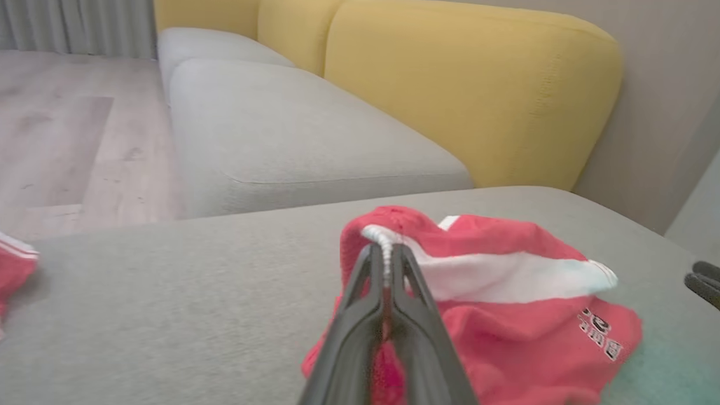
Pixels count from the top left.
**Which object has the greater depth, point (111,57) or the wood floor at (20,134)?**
Point (111,57), it's more distant.

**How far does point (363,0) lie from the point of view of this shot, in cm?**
Close to 138.8 centimetres.

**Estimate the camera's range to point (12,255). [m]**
Point (12,255) sits about 0.237 metres away.

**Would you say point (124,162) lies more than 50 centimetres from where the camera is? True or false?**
True

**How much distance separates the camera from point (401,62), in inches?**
42.7 inches.

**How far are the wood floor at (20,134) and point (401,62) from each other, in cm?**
~145.2 centimetres

